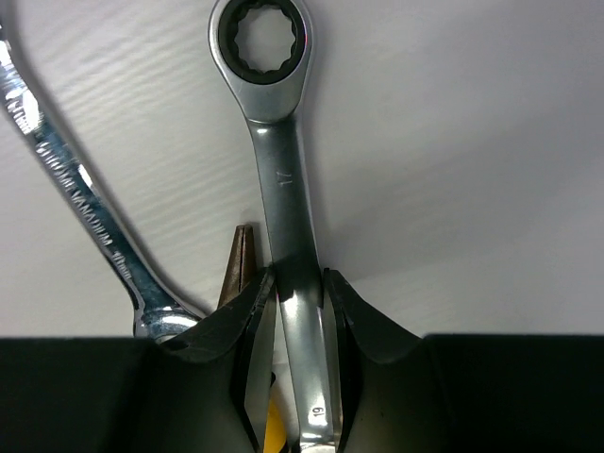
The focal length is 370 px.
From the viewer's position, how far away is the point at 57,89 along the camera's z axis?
0.409 feet

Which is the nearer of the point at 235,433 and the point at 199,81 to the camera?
the point at 235,433

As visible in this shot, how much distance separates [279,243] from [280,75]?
0.056 metres

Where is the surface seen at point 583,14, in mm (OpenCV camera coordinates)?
(85, -63, 110)

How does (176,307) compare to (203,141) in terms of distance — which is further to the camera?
(176,307)

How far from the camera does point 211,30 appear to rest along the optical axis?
112mm

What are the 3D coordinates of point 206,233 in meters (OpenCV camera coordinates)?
(-0.036, 0.003, 0.143)

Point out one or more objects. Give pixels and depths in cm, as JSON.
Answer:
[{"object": "ratchet wrench", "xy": [280, 160], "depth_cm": 12.4}]

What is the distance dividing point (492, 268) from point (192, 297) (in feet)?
0.395

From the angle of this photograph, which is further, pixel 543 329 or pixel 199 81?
pixel 543 329

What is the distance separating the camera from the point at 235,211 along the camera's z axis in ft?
0.457

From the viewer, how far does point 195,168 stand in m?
0.134

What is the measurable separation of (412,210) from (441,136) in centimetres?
2.8

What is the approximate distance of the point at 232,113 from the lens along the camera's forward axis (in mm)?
126

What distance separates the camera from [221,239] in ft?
0.472

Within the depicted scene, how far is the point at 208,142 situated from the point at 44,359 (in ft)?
0.346

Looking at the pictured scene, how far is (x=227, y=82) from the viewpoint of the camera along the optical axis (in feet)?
0.379

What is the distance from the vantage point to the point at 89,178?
0.135m
